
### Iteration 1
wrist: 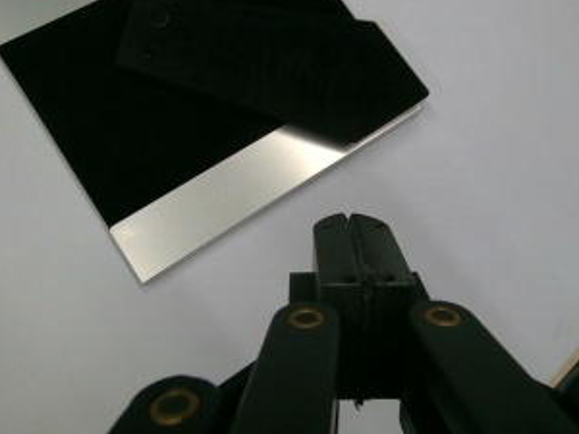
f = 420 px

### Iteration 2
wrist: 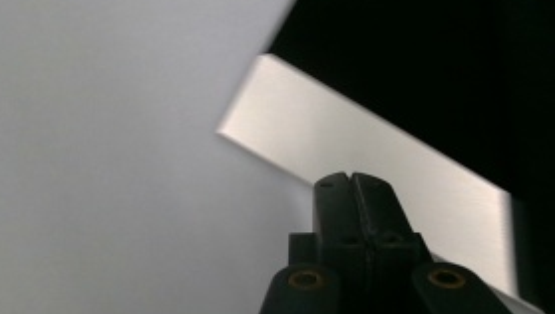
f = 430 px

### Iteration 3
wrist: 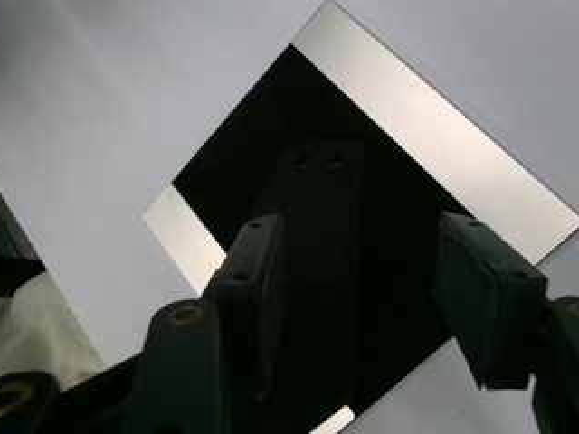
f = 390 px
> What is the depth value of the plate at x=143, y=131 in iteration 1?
19.7 centimeters
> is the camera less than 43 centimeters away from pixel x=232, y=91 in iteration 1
Yes
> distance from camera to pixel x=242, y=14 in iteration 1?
21.0 centimeters
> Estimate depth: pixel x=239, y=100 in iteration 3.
21.8 centimeters
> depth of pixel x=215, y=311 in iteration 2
14.7 centimeters
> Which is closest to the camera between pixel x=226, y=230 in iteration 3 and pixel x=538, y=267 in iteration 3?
Pixel x=538, y=267 in iteration 3
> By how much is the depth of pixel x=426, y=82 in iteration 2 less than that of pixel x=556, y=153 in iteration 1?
8.1 centimeters
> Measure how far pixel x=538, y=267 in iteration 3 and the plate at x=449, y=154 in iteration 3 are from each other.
6.1 centimeters
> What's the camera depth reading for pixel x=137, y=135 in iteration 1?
19.6 centimeters
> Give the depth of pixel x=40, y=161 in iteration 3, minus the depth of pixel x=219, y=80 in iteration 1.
7.8 centimeters
